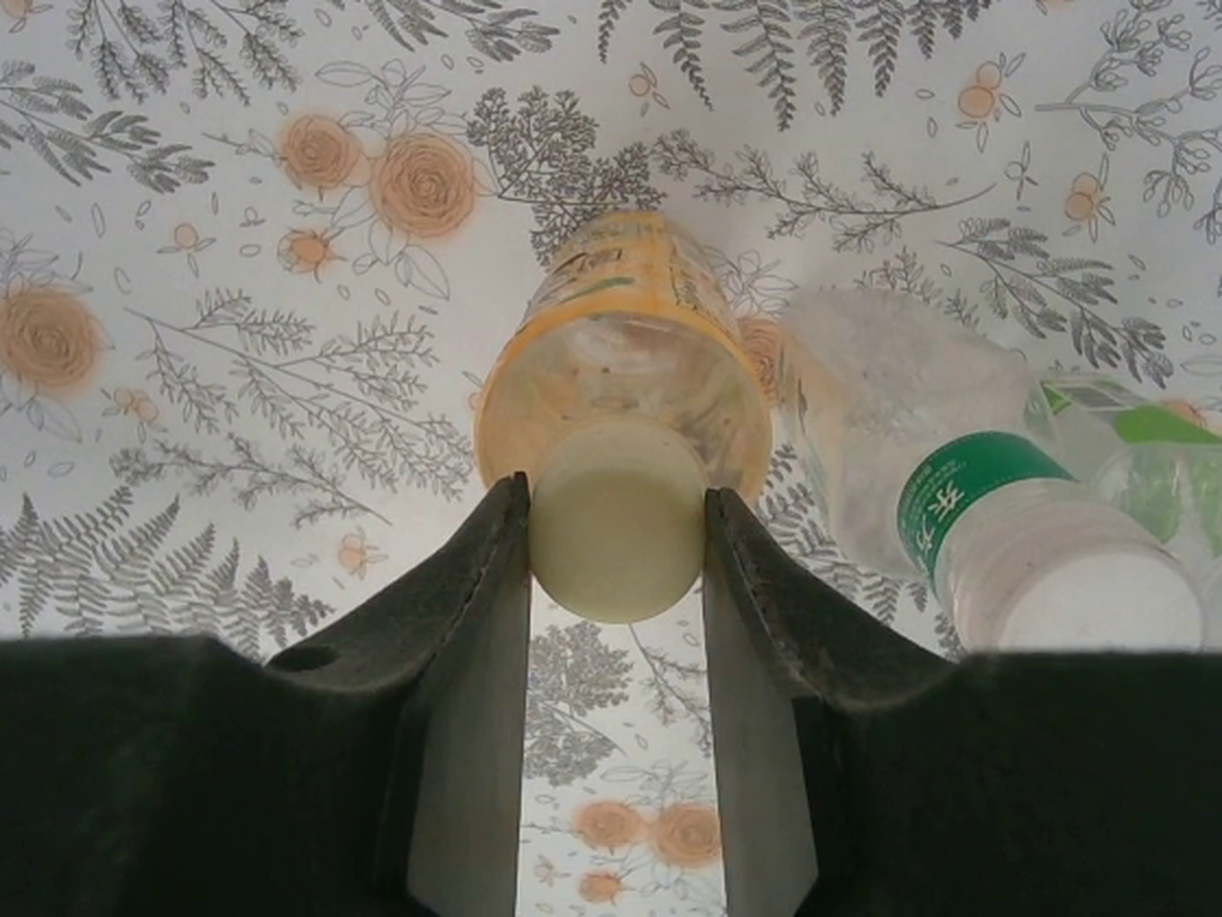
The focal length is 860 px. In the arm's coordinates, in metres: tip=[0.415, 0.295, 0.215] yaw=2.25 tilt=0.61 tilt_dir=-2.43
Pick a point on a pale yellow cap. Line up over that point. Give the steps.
Pale yellow cap: at (616, 527)
Where the gripper would land: (622, 500)
Gap right in the image ≈ 0.000 m
Gap up in the image ≈ -0.002 m
Image right, in the arm's axes = (cos(yaw), sin(yaw)) = (cos(2.25), sin(2.25)) = (-0.628, 0.778)
Image up, in the arm's axes = (-sin(yaw), cos(yaw)) = (-0.778, -0.628)
Move = gap right × image right + gap up × image up = 0.000 × (-0.628, 0.778) + (-0.002) × (-0.778, -0.628) = (0.002, 0.001) m
Target = tip + move = (0.415, 0.295) + (0.002, 0.001) = (0.417, 0.296) m
Length of the move = √(0.002² + 0.001²) = 0.002 m
Lined up before moving (within 0.02 m)? 0.002 < 0.02, so yes
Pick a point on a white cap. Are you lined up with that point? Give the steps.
White cap: at (1076, 601)
Where the gripper would land: (622, 500)
Gap right in the image ≈ 0.082 m
Gap up in the image ≈ -0.018 m
Image right, in the arm's axes = (cos(yaw), sin(yaw)) = (cos(2.25), sin(2.25)) = (-0.628, 0.778)
Image up, in the arm's axes = (-sin(yaw), cos(yaw)) = (-0.778, -0.628)
Move = gap right × image right + gap up × image up = 0.082 × (-0.628, 0.778) + (-0.018) × (-0.778, -0.628) = (-0.037, 0.075) m
Target = tip + move = (0.415, 0.295) + (-0.037, 0.075) = (0.378, 0.370) m
Length of the move = √((-0.037)² + 0.075²) = 0.084 m
Lined up (within 0.02 m)? 0.084 ≥ 0.02, so no
